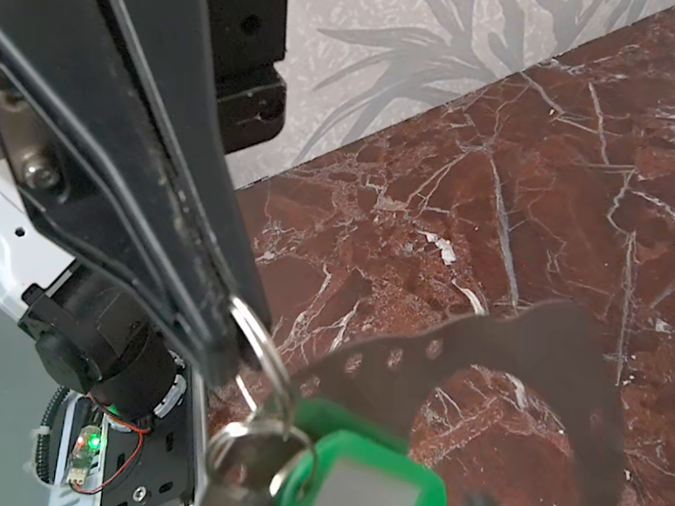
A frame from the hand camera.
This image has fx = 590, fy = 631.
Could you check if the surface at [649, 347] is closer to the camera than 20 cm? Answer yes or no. No.
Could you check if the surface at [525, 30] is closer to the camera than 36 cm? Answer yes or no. No.
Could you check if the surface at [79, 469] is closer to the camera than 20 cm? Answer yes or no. No.
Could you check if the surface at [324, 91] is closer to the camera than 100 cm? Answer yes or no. Yes.
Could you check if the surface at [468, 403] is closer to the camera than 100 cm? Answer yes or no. Yes.
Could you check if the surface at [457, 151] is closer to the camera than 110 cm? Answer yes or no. Yes.
